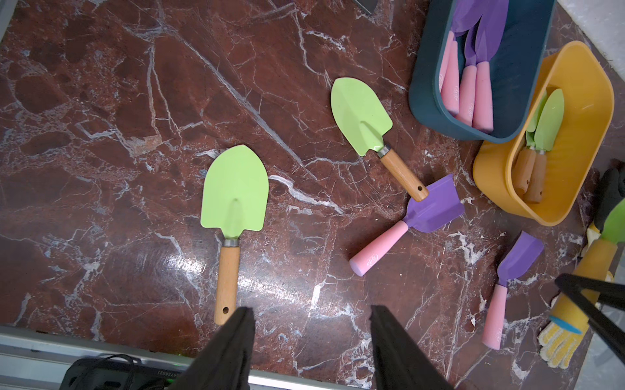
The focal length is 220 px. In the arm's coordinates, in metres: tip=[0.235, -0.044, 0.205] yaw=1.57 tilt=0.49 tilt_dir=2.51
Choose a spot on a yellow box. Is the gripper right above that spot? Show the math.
Yellow box: pixel (490, 189)
Going straight down, the gripper lands at: (265, 224)
Offset right in the image: about 0.347 m
Offset up in the image: about 0.038 m
Image right, in the arm's axes = (cos(yaw), sin(yaw)) = (cos(1.57), sin(1.57)) = (0.001, 1.000)
Image up, in the arm's axes = (-sin(yaw), cos(yaw)) = (-1.000, 0.001)
Move = offset right * image right + offset up * image up = 0.347 * (0.001, 1.000) + 0.038 * (-1.000, 0.001) = (-0.038, 0.347) m
Target = tip + move = (0.235, -0.044) + (-0.038, 0.347) = (0.197, 0.303) m
Distance to move = sqrt((-0.038)^2 + 0.347^2) = 0.349 m
Lined up (within 0.02 m)? 0.349 >= 0.02, so no
